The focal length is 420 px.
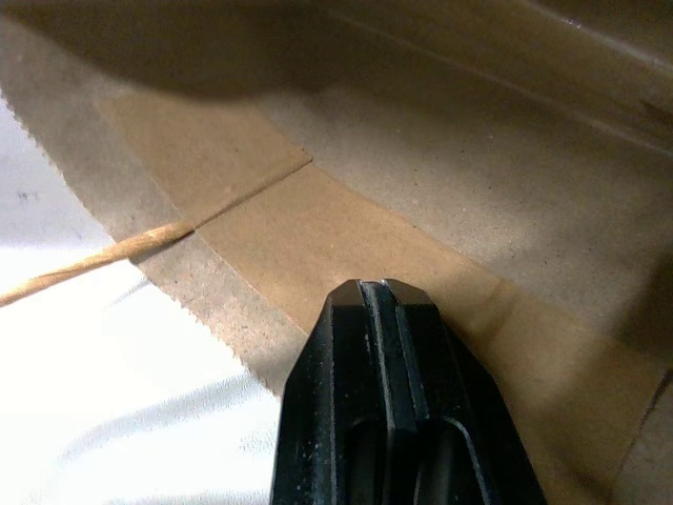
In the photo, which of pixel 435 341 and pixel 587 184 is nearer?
pixel 435 341

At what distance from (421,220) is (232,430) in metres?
0.072

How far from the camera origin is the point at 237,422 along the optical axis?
0.098 metres

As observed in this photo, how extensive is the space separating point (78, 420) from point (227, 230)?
60 mm

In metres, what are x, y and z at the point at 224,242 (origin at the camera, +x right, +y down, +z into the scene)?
(-0.029, -0.002, 0.112)

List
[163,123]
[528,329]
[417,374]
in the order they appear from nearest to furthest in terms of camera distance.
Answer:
[417,374] → [528,329] → [163,123]

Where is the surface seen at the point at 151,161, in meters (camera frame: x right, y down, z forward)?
(-0.053, -0.026, 0.121)

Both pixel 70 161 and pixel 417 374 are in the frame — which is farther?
pixel 70 161

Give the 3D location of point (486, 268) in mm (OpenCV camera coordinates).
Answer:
(39, 4, 103)

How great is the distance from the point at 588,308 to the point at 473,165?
47 millimetres

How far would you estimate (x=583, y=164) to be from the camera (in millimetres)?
106

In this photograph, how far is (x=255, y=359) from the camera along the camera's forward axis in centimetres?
10.0

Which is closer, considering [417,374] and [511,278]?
[417,374]

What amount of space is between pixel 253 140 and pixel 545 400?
0.343 feet

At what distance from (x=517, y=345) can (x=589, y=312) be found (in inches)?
0.71

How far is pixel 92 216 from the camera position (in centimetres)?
11.7

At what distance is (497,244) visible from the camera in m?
0.105

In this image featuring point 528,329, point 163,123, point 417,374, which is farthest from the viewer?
point 163,123

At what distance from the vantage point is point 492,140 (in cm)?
11.6

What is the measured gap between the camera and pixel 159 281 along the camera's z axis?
0.359 ft

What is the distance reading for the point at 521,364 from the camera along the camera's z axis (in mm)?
88

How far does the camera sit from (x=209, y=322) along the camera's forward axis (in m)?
0.105
